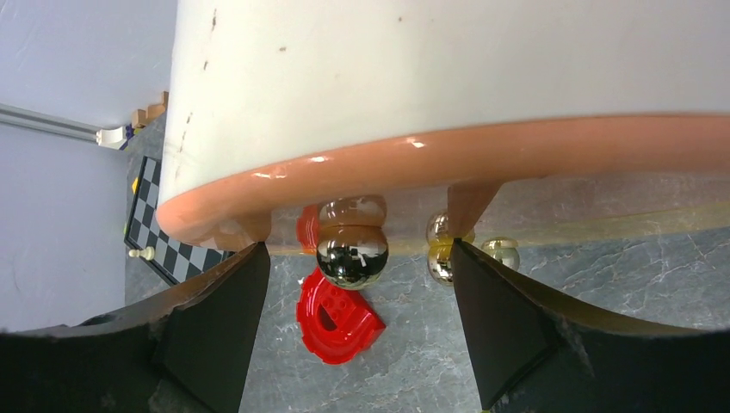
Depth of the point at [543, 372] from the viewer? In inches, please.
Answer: Roughly 2.9 in.
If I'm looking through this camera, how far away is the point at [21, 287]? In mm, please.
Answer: Roughly 666 mm.
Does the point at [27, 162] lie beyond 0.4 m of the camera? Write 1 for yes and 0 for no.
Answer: 1
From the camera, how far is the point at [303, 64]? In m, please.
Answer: Roughly 0.077 m.
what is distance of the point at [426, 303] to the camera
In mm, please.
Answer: Roughly 327 mm.
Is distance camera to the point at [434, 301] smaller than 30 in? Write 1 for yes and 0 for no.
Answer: 1
